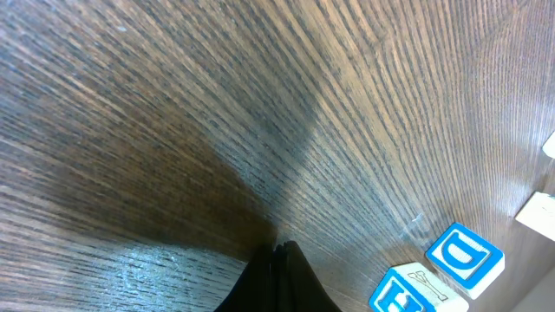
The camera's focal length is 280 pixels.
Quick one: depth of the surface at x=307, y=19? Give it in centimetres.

6.5 cm

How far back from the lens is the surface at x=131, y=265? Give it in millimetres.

73 mm

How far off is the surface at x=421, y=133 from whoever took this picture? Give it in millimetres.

111 mm

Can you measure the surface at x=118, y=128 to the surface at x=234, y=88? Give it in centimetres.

2.5 cm

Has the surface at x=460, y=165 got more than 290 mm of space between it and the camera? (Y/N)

N

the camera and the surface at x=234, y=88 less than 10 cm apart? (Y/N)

Y

